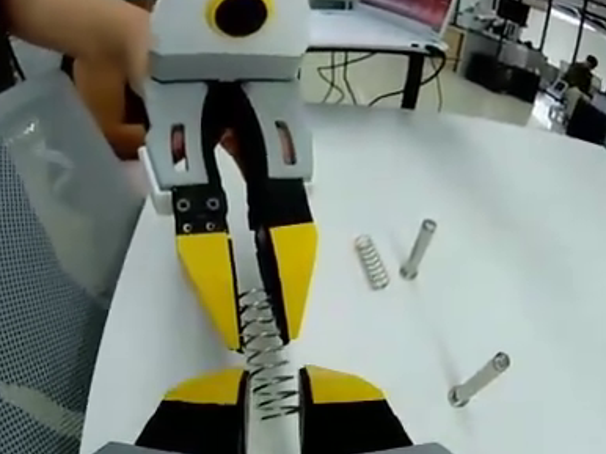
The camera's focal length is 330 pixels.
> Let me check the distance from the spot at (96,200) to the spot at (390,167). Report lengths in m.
Roughly 0.347 m.
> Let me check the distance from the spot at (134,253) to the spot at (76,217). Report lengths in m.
Roughly 0.063 m.
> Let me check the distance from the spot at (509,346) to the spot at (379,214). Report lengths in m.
Roughly 0.187 m.
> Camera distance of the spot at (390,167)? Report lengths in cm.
Approximately 42.4 cm.
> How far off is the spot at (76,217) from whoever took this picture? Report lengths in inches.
The spot at (76,217) sits about 9.2 in away.
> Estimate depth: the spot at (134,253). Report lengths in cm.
27.1 cm.
